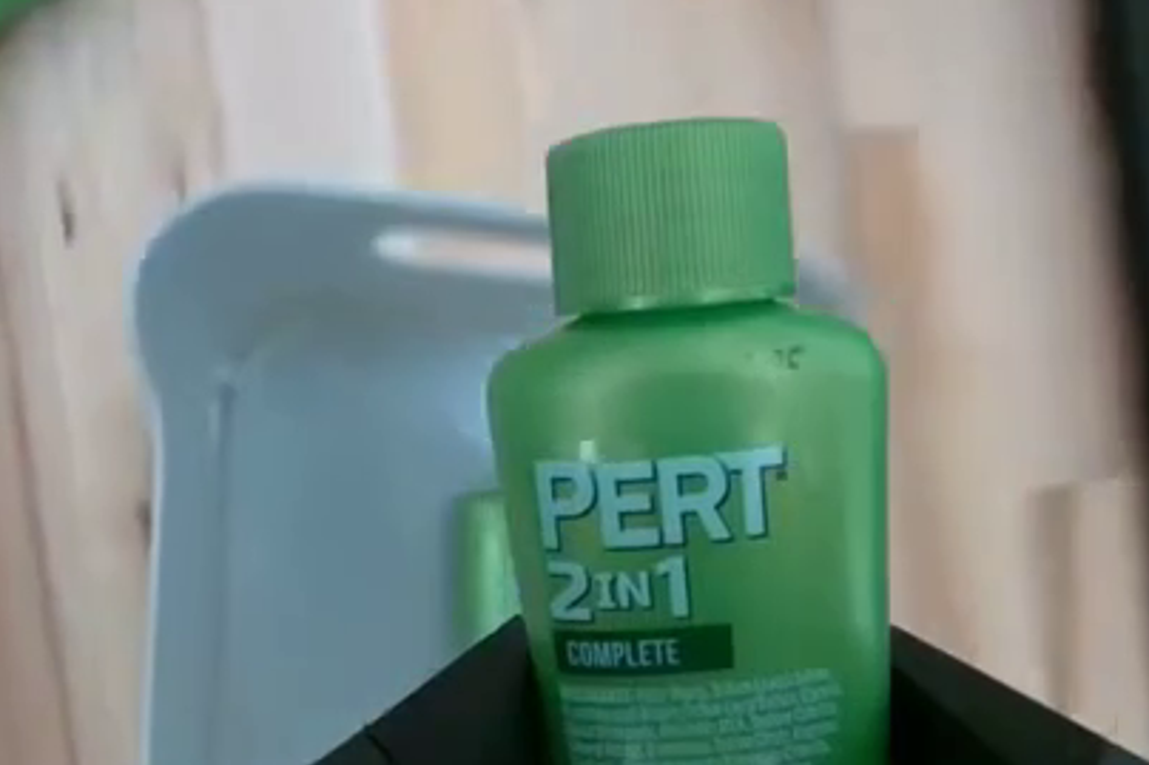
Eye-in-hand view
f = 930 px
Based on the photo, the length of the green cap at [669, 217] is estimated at 2 cm.
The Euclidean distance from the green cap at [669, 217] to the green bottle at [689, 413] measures 2 cm.
